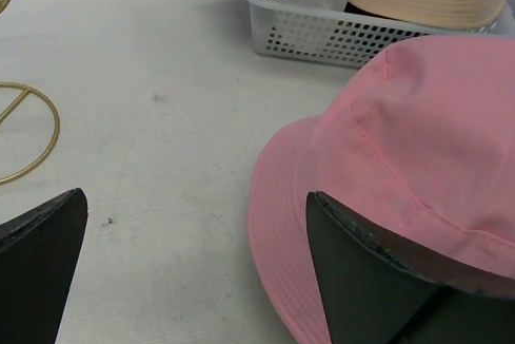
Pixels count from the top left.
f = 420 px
Q1. If the robot's leftward approach in the camera view was meant to end in line with the pink hat, which error did it make, stopped short or overshot?
A1. Overshot

Q2. If the pink hat slid a bit leftward in the camera's view, would the room between it and the gripper become smaller or larger?
A2. Smaller

